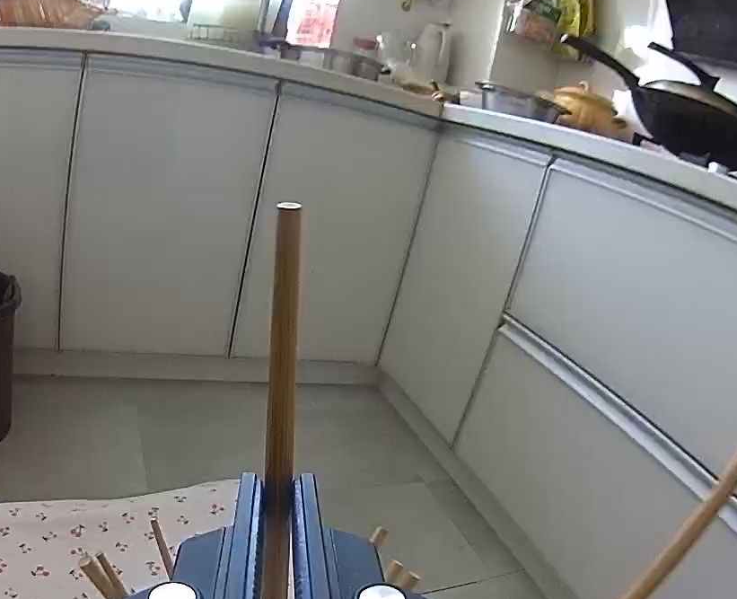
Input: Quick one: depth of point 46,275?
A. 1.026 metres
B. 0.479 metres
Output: A
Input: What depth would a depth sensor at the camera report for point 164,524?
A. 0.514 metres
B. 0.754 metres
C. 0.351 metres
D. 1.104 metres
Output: A
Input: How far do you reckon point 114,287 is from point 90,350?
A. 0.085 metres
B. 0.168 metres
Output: B
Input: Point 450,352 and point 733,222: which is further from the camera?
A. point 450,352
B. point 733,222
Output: A
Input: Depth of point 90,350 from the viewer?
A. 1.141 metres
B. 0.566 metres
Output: A
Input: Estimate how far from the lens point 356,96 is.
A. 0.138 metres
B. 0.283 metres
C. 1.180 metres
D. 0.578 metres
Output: C
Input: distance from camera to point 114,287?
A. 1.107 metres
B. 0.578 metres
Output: A
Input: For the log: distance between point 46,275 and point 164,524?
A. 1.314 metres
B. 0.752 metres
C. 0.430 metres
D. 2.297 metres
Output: B
